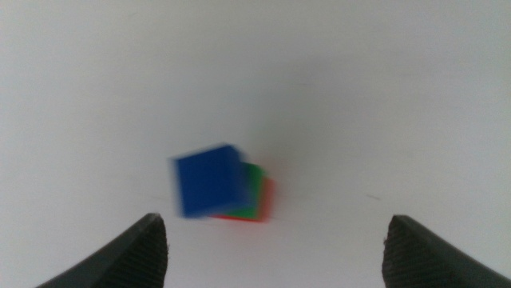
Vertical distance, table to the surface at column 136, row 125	0.0 centimetres.
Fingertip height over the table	29.8 centimetres.
